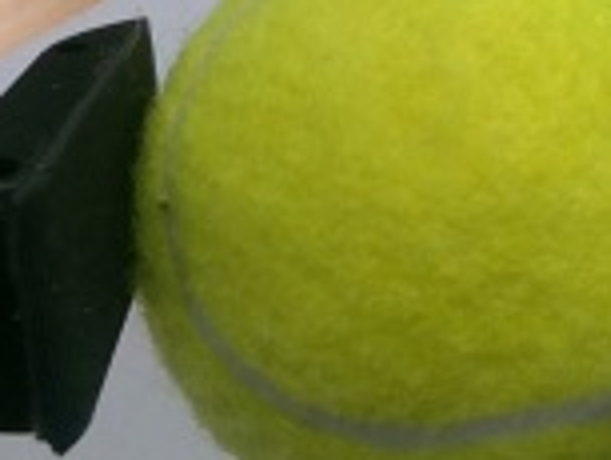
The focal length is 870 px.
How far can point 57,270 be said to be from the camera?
80mm

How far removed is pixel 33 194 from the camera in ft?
0.25

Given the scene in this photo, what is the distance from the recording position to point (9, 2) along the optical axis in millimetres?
393

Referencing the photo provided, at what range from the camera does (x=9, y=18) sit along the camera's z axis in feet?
1.27

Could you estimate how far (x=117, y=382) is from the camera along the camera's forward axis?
0.27 metres
